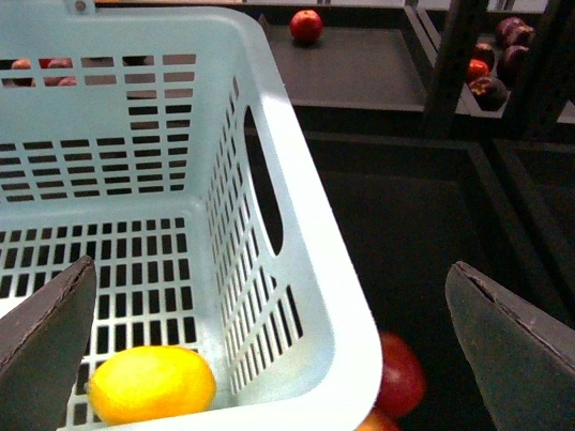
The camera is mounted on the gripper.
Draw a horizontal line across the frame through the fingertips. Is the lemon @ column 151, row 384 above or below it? below
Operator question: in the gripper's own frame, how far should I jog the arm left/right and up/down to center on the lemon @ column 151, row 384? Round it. left by 6 cm / down by 17 cm
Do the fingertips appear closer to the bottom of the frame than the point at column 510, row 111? yes
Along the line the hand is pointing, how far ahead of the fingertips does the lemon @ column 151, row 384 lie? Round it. 8 cm
